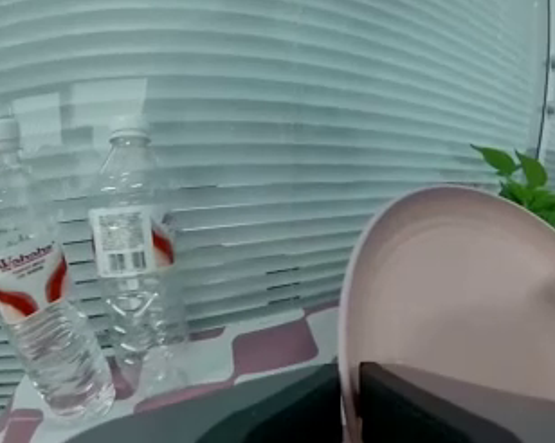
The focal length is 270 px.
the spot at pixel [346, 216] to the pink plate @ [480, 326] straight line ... 9.5 inches
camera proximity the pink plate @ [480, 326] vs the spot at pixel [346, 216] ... The pink plate @ [480, 326]
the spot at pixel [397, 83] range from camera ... 12.5 inches
